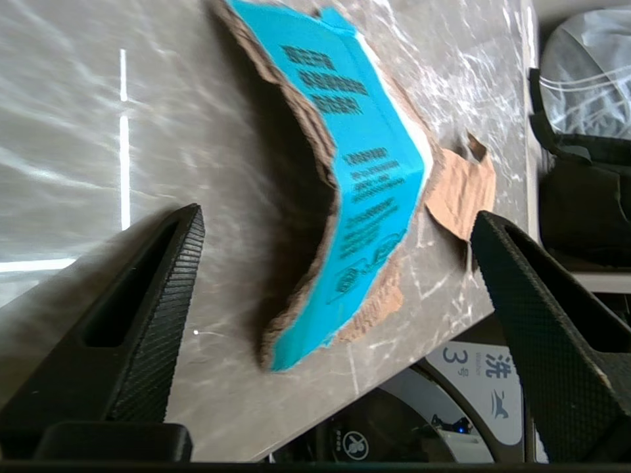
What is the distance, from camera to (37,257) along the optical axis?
0.10 meters

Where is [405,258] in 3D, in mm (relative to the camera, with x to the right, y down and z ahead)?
(56, 14, 269)

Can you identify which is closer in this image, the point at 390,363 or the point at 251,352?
the point at 251,352

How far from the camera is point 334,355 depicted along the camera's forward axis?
0.21 m

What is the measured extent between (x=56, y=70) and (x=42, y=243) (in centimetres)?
4.4

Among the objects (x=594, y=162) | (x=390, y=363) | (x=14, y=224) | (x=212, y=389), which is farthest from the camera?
(x=594, y=162)

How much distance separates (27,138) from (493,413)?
0.70 metres

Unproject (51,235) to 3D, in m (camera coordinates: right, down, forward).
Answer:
(-0.065, 0.000, 0.102)

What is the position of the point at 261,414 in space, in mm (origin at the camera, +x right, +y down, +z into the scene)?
(-21, 68, 161)

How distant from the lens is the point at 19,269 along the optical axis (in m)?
0.10

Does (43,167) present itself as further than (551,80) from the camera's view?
No

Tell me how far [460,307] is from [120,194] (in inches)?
11.77

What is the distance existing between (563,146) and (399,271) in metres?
0.57

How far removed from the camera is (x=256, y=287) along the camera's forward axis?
164 millimetres

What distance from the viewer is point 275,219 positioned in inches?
6.75

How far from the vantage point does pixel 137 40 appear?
126 mm

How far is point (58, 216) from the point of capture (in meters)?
0.10

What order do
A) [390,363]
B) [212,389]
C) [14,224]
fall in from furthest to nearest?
[390,363] → [212,389] → [14,224]

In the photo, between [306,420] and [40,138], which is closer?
[40,138]

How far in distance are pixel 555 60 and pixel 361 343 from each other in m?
0.76

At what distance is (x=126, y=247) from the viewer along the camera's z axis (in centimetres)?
11.9

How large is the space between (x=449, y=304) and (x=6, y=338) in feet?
0.98

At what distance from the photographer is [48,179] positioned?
10.3cm
